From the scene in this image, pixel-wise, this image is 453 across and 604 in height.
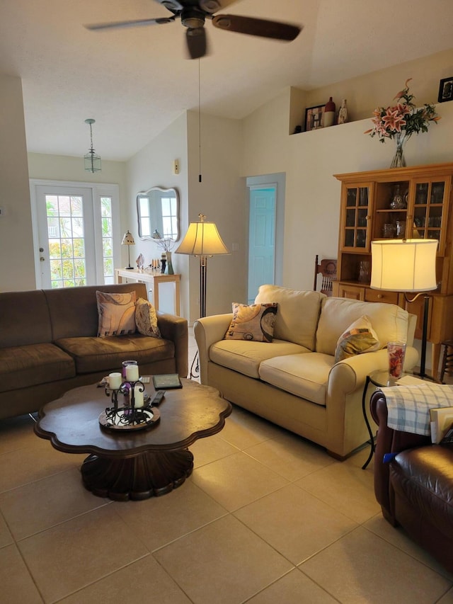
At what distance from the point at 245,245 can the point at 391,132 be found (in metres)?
2.77

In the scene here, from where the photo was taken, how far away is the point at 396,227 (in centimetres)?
425

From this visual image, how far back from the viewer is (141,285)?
4141 millimetres

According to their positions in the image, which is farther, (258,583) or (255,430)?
(255,430)

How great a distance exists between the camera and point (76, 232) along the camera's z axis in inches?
271

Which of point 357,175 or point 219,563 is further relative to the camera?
point 357,175

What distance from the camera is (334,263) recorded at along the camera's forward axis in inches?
195

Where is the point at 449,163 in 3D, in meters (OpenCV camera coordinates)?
(1.89, -1.17, 3.64)

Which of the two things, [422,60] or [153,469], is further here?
[422,60]

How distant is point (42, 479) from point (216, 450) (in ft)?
3.35

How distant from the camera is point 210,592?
1664 mm

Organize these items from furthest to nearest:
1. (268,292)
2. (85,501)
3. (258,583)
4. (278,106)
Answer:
1. (278,106)
2. (268,292)
3. (85,501)
4. (258,583)

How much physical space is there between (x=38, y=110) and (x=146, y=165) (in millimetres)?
1851

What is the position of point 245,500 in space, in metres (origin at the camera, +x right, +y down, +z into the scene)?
(0.10, 1.03, 2.23)

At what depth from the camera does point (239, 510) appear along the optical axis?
2148 millimetres

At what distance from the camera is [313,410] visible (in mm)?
2668

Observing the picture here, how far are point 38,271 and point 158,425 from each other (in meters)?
5.19

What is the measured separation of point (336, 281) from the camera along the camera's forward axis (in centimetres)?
466

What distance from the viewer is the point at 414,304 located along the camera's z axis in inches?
157

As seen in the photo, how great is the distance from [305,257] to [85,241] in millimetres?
3643

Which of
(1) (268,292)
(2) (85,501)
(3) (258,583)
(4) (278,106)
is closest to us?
(3) (258,583)

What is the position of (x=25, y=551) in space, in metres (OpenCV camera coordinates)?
(-0.87, 1.08, 1.87)

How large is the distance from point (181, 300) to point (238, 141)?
2.38 meters
